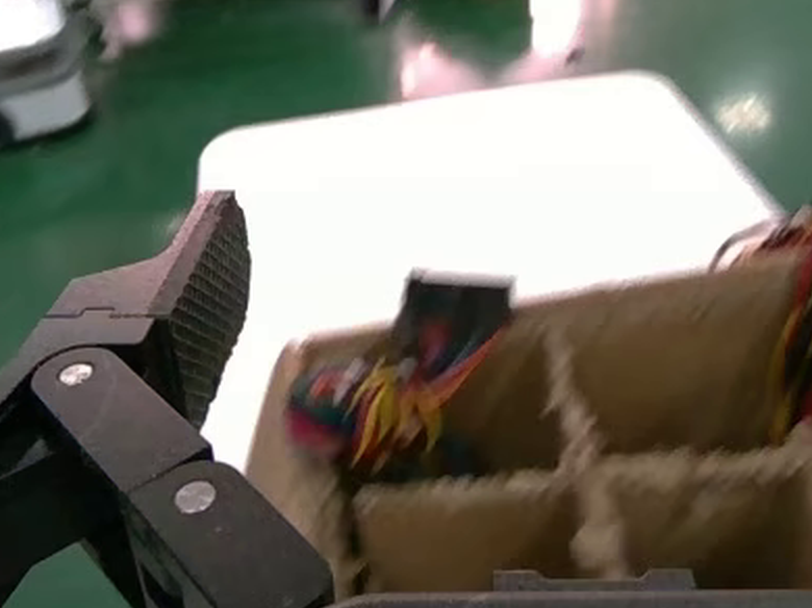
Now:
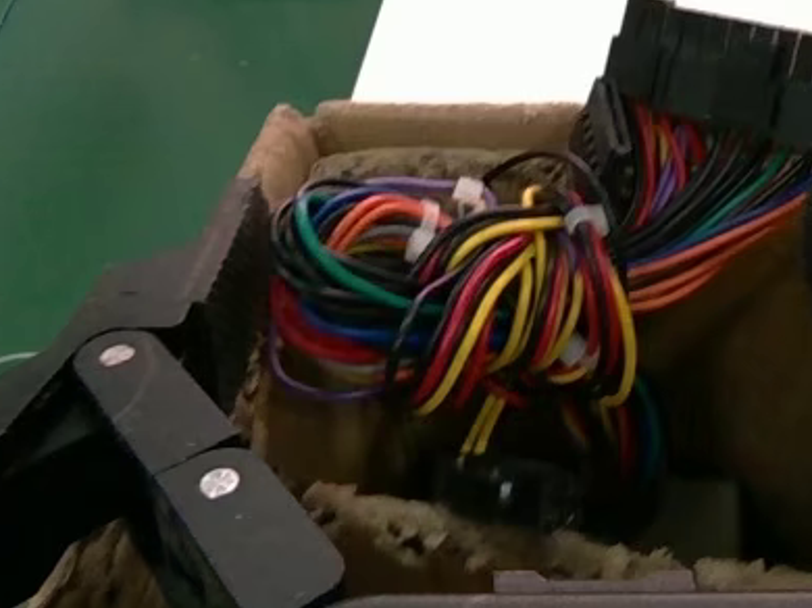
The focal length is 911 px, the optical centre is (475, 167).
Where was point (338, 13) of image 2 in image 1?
[91, 244]
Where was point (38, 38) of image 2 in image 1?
out of view
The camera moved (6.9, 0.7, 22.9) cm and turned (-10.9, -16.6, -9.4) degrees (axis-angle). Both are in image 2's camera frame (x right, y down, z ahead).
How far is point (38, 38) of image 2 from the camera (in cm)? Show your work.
Match in image 1: out of view, so can't triangulate
Depth ≈ 214.7 cm
